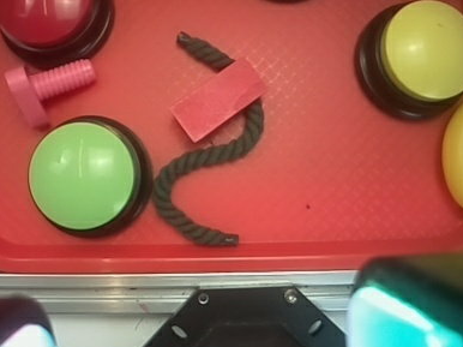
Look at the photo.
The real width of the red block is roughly 3.0cm.
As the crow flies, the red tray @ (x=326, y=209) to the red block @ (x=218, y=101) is 11.1cm.
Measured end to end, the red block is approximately 6.7cm.
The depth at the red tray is 29.0cm.
